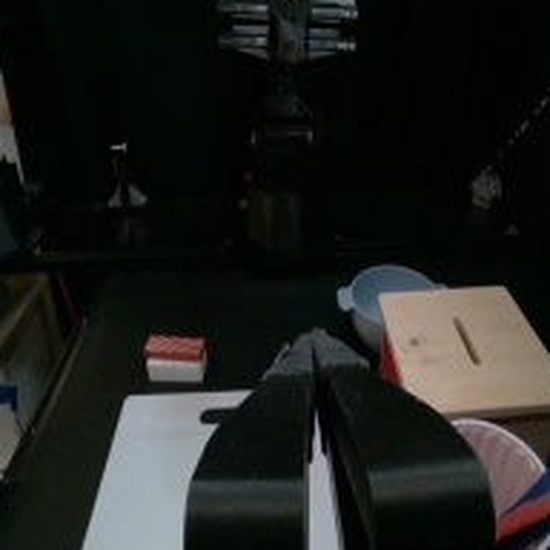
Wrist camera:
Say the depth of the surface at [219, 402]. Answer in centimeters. 55 cm.
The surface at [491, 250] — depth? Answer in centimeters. 80 cm.
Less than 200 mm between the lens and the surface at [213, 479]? Yes.
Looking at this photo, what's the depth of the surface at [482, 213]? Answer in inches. 36 in.
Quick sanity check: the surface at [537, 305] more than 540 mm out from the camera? Yes.
